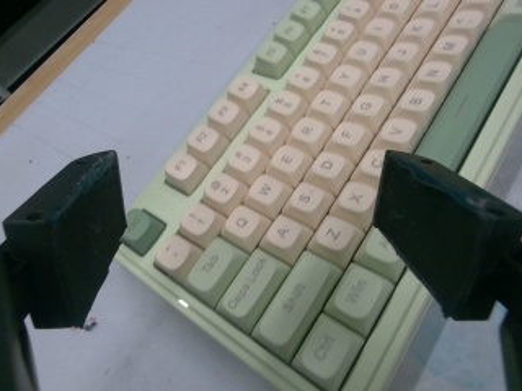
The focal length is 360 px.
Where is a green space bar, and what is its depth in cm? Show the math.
Pixel: (468, 105)
Edges: (459, 76), (496, 97)
Size in pixels = sqrt((496 - 459)^2 + (97 - 76)^2) = 43 px
True size: about 1.8 cm
Depth = focal length * true size / size in pixels = 360 * 1.8 / 43 = 15.1 cm
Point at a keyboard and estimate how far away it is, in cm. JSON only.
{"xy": [372, 77], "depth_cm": 17.8}
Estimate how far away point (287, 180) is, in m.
0.166
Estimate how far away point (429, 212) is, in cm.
8.3
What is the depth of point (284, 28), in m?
0.208
